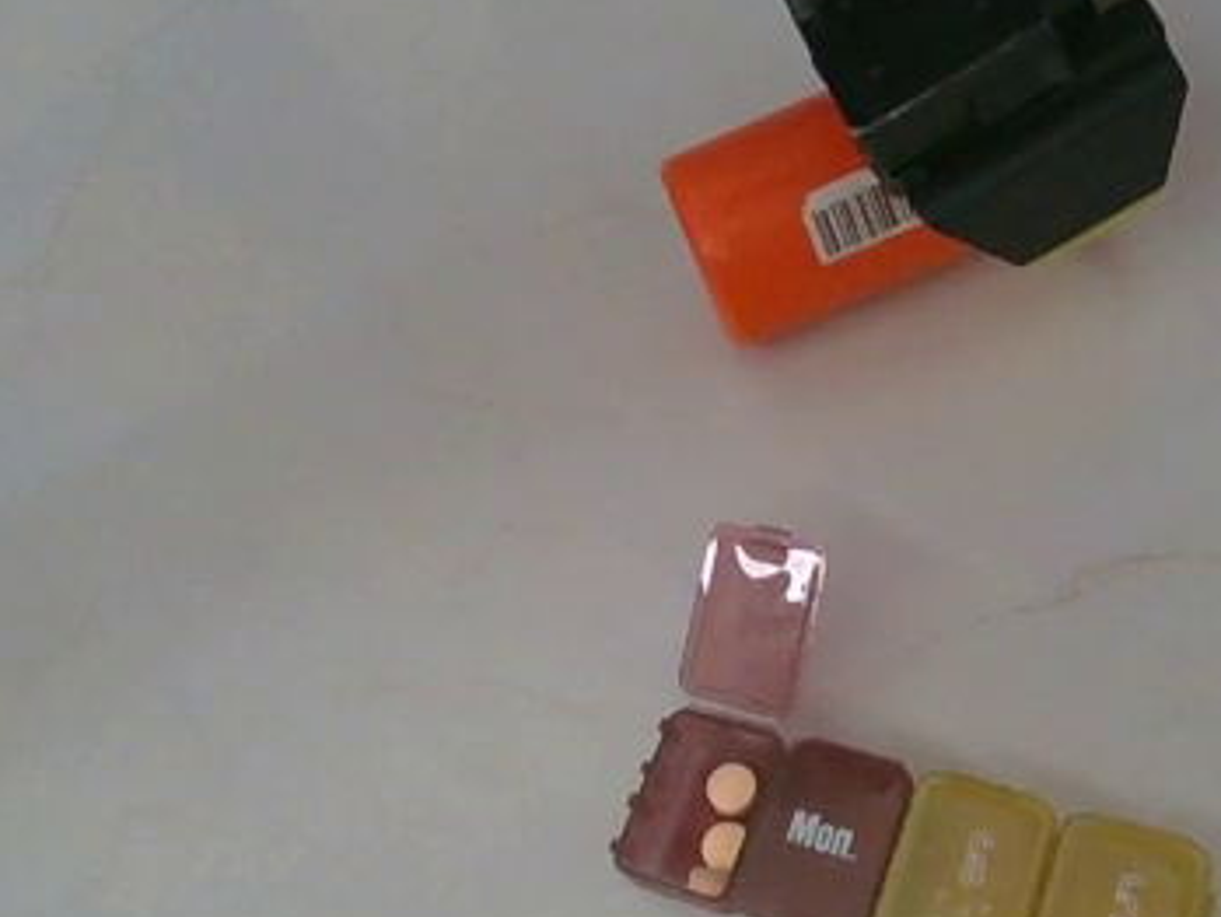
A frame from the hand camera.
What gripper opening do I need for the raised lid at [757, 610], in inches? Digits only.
1.0

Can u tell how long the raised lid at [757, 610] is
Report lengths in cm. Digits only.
3.9

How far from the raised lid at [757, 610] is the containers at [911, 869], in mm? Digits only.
63

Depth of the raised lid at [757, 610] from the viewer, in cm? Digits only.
29.4

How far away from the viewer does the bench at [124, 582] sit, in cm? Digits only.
38.5

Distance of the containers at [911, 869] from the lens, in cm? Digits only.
26.6

